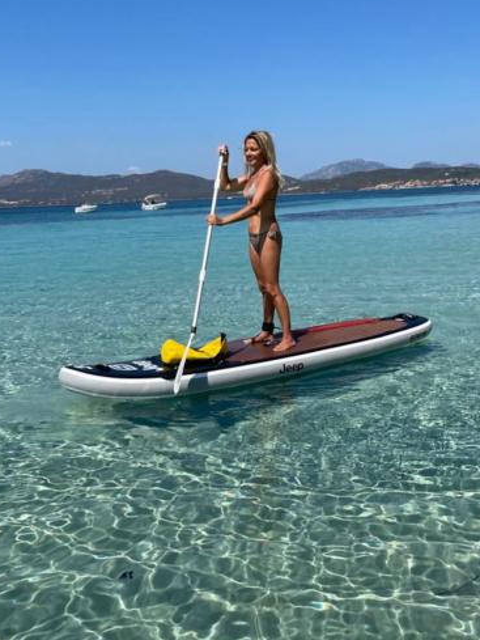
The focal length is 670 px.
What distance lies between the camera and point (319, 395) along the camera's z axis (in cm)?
976

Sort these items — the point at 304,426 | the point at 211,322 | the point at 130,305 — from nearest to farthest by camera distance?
the point at 304,426, the point at 211,322, the point at 130,305

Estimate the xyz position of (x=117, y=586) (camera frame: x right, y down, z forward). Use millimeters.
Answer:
(-966, 2097, 5198)

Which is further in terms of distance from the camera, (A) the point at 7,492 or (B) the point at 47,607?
(A) the point at 7,492

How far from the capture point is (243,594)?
5.02 meters

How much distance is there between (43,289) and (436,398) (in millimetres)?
16818

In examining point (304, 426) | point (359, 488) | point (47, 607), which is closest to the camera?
point (47, 607)

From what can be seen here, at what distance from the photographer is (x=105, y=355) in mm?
12774

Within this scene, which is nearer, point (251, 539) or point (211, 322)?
point (251, 539)

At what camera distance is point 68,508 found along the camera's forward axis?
21.5 ft

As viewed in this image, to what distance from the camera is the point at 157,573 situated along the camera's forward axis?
536cm

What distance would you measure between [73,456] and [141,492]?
1436 mm

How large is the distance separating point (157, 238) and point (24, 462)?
143 ft

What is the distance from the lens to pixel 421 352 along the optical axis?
12.2 meters

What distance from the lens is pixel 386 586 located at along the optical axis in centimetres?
502

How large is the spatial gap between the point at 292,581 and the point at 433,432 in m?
3.60

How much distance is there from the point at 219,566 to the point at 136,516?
4.01 feet

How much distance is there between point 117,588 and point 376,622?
2003 millimetres

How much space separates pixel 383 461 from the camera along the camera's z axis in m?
7.31

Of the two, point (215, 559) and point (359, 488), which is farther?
point (359, 488)

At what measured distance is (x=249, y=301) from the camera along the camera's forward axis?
61.5 ft

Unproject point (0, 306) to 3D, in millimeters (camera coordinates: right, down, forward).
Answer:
(-6867, -363, 19455)

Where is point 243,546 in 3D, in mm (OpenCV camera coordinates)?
(34, 1952, 5703)
